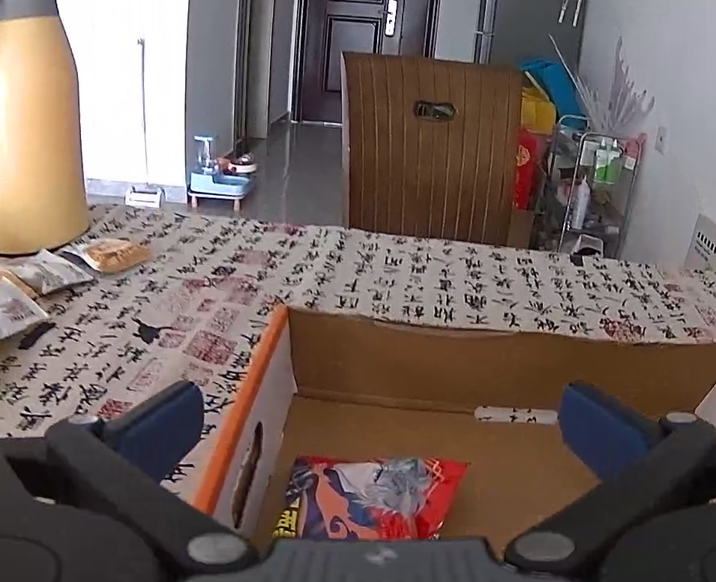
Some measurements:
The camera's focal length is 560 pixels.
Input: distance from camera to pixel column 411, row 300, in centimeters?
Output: About 52.1 cm
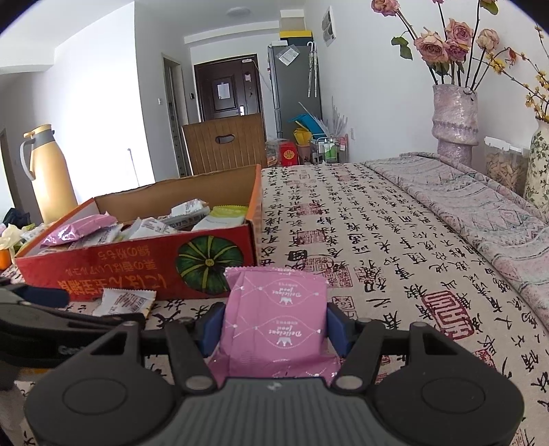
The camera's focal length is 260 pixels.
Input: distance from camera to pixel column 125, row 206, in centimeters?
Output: About 40.7 cm
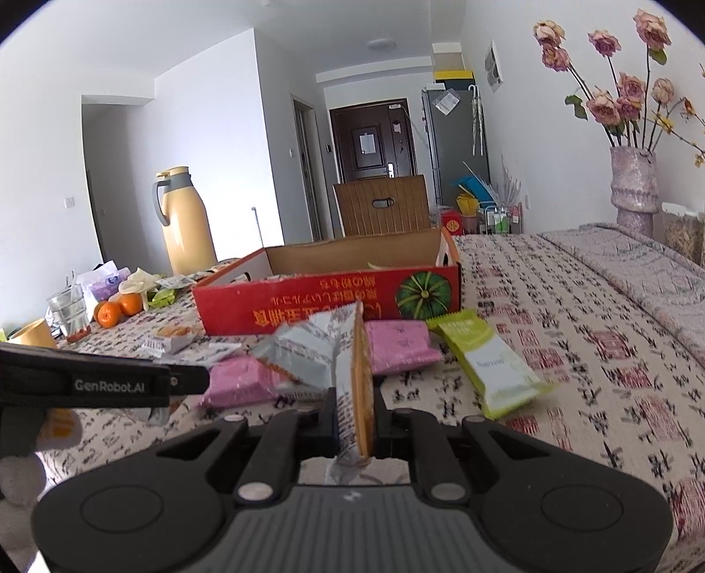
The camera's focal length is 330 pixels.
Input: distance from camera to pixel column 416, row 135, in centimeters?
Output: About 423.5 cm
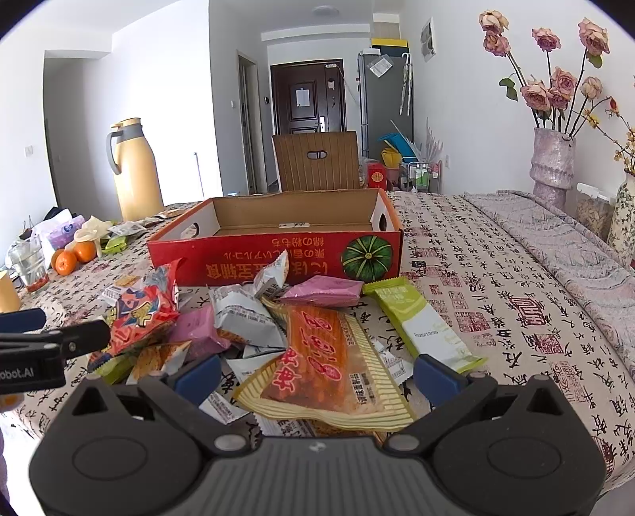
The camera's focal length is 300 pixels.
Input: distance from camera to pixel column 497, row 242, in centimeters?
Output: About 45.6 cm
